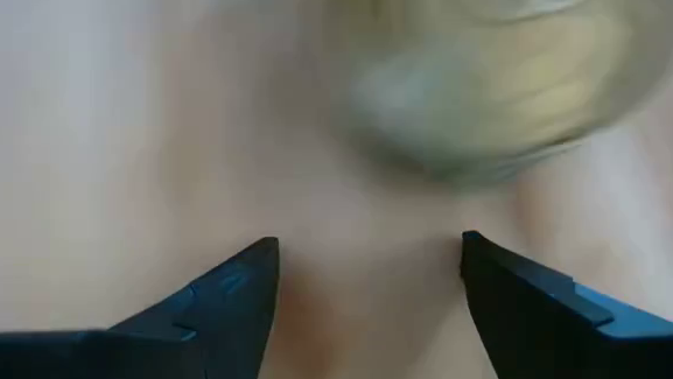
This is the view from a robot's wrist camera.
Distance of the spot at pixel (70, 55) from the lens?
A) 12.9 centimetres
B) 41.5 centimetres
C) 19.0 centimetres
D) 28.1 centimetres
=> A
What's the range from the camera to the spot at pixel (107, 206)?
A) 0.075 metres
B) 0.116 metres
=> B
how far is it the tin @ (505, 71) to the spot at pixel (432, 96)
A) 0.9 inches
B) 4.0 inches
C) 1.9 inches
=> A
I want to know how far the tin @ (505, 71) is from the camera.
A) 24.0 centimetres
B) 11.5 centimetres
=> B
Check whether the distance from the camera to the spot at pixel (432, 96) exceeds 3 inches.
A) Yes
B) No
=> A
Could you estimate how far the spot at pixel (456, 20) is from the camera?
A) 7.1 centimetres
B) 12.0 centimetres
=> B
